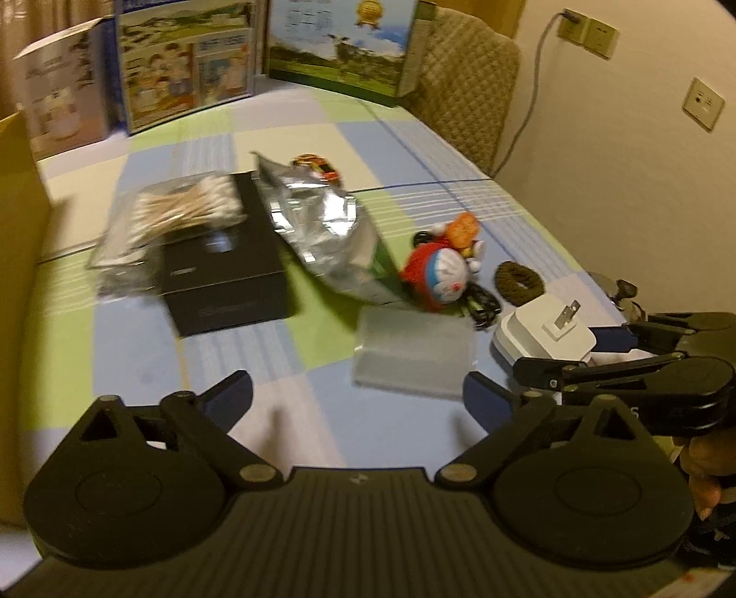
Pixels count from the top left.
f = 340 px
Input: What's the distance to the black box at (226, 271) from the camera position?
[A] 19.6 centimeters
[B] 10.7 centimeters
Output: [A] 19.6 centimeters
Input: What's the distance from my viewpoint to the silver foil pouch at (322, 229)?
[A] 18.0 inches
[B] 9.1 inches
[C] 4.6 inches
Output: [B] 9.1 inches
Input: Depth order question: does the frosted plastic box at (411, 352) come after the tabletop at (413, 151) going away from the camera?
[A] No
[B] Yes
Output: [A] No
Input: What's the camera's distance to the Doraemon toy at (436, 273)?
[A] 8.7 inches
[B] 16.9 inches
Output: [A] 8.7 inches
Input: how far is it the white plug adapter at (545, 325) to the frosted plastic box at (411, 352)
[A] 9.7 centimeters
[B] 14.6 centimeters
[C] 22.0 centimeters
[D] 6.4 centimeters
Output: [A] 9.7 centimeters
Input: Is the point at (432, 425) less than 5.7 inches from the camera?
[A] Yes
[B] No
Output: [B] No
